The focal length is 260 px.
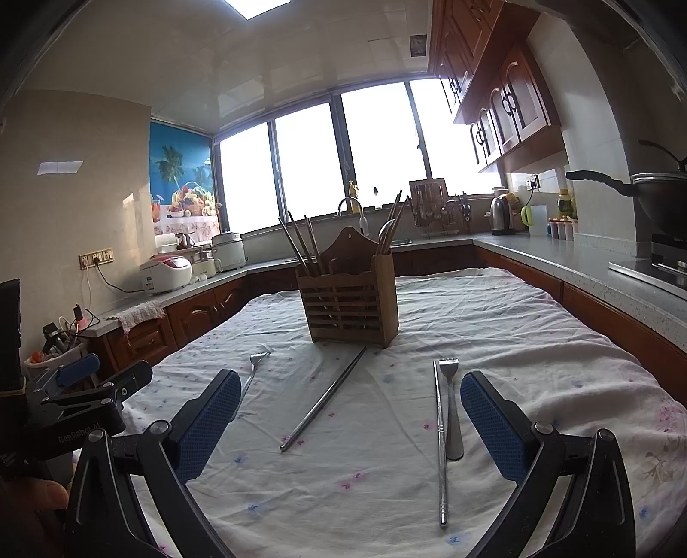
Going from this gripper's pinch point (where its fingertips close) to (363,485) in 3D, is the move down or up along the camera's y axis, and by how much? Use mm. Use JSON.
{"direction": "down", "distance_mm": 106}

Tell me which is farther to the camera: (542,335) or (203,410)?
(542,335)

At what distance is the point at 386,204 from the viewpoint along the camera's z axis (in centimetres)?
204.6

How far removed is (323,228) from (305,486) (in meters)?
2.07

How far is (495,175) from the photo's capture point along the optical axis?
179.9 cm

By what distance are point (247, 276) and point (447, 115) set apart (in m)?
2.06

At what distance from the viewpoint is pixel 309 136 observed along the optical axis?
2.08 m

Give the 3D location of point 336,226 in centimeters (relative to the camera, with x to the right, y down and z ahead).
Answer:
(-9.8, -54.7, 207.7)

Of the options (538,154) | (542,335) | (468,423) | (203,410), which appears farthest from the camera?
(538,154)

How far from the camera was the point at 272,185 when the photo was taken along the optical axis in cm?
225.4

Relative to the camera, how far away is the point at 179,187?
5.957 feet

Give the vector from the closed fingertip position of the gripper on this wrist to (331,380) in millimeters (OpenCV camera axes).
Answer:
(-23, 73, 195)

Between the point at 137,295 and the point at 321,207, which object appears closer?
the point at 137,295

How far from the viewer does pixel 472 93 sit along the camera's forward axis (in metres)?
1.11

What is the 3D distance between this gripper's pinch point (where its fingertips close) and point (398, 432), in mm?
130

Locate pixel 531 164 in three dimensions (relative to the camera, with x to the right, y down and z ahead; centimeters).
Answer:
(120.9, -86.0, 128.3)

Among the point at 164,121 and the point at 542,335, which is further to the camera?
the point at 164,121

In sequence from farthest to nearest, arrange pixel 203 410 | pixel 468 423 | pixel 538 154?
pixel 538 154, pixel 468 423, pixel 203 410

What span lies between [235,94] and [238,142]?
64.2cm

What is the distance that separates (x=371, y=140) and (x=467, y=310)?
2.02m

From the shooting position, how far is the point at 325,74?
159.8cm

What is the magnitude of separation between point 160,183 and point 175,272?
982 mm

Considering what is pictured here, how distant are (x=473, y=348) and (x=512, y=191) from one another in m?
2.00

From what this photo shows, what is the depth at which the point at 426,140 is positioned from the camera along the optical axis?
6.161ft

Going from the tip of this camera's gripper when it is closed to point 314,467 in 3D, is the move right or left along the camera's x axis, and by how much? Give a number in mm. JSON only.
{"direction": "left", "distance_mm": 30}

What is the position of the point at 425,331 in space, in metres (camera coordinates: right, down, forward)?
(0.127, 0.061, 0.423)

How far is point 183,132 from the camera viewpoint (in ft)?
5.79
